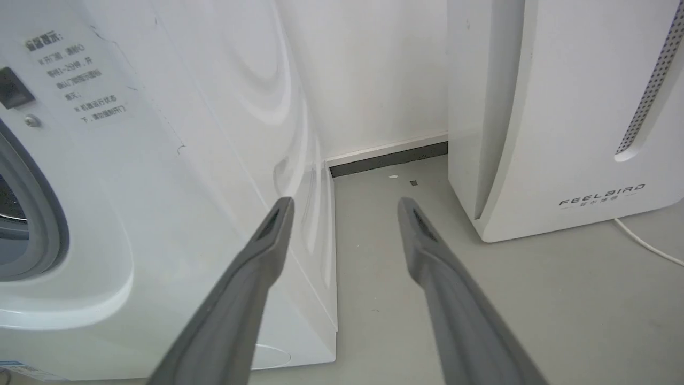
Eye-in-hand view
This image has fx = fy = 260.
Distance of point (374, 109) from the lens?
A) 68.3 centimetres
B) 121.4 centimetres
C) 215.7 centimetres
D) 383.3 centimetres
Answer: A) 68.3 centimetres
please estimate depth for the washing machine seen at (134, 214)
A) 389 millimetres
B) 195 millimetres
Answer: B) 195 millimetres
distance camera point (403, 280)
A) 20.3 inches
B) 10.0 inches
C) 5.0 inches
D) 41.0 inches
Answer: A) 20.3 inches
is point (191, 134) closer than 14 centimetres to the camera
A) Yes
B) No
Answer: B) No
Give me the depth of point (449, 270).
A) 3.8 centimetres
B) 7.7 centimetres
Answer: B) 7.7 centimetres
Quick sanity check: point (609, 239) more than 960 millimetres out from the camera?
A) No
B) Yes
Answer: A) No
